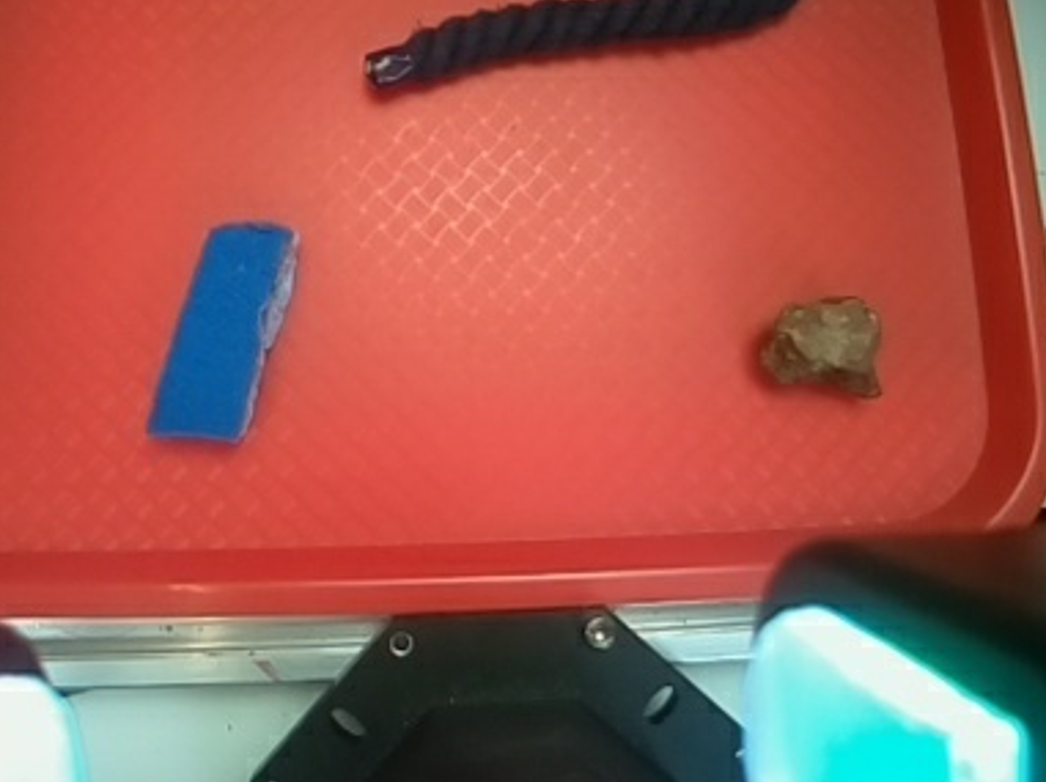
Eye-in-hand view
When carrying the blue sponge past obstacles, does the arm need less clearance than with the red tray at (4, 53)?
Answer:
yes
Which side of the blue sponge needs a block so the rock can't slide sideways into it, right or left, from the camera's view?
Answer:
right
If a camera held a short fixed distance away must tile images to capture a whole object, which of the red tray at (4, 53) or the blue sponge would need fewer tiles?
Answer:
the blue sponge
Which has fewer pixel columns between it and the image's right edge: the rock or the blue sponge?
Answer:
the rock
